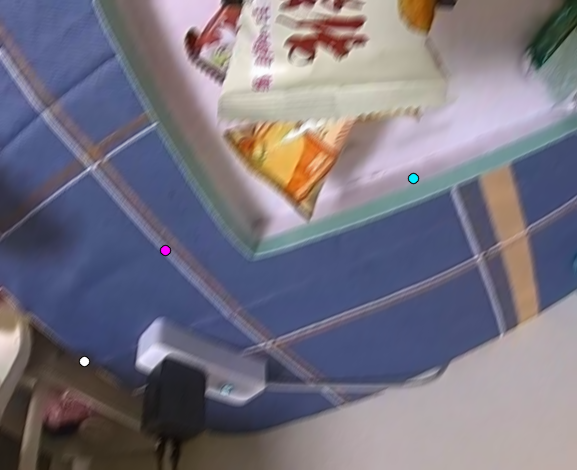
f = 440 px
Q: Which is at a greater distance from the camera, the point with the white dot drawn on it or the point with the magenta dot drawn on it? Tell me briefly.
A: The point with the white dot drawn on it is the more distant one.
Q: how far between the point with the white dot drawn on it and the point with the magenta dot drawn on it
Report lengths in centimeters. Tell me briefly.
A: Straight line: 21.4 centimeters.
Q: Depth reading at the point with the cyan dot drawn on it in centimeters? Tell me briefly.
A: Roughly 27.0 centimeters.
